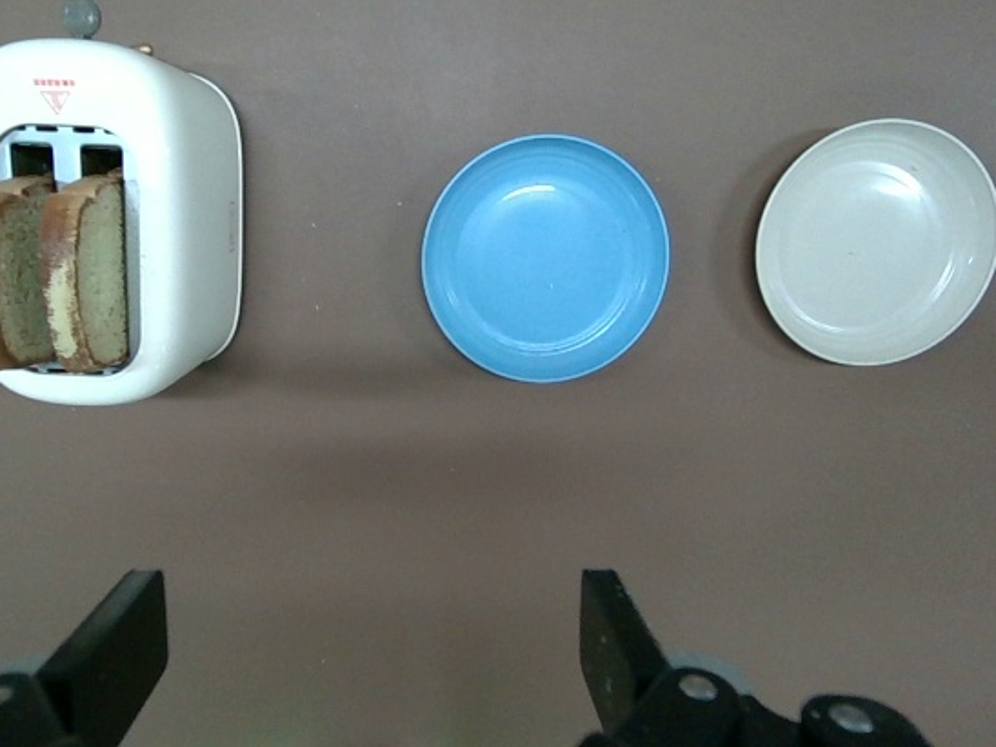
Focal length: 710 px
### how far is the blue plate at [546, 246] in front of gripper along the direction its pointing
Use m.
0.423 meters.

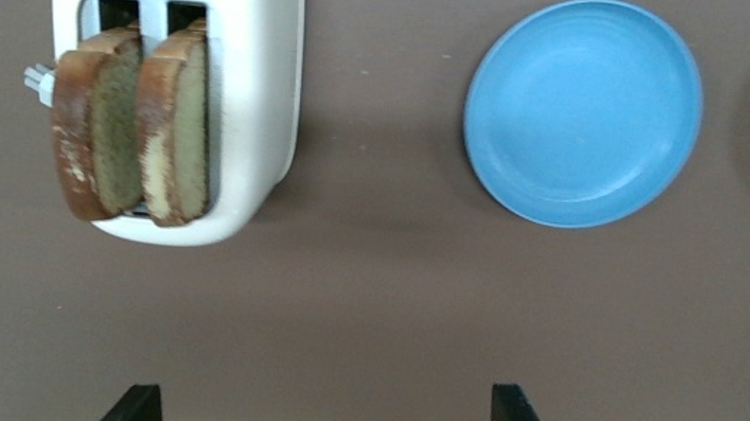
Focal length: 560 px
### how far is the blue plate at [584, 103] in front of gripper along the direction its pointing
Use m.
0.338 meters.

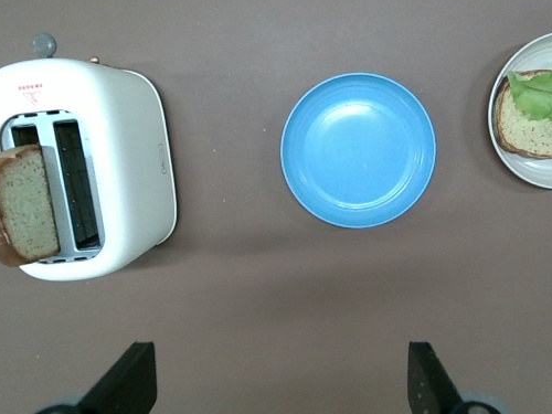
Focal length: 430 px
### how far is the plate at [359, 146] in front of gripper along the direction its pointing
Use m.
0.409 meters.

